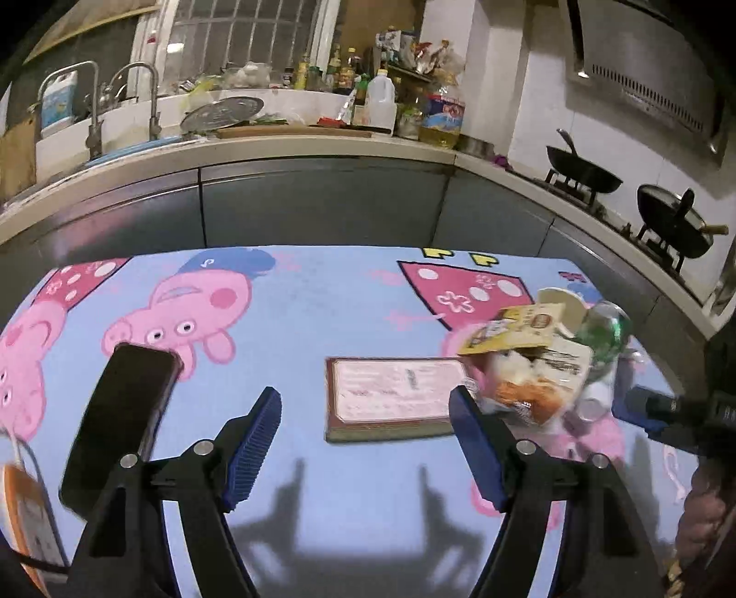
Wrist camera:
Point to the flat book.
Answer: 391,396
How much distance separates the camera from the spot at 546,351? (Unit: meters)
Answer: 0.196 m
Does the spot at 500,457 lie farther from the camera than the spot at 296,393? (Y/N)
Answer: N
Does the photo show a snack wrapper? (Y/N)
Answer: Y
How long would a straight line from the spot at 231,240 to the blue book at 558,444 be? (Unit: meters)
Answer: Can't see any blue book
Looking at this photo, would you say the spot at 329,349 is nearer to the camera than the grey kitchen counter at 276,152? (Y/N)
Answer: Y
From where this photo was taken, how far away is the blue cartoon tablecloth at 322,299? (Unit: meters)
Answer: 0.299 m
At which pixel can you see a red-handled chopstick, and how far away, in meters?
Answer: Not in the image
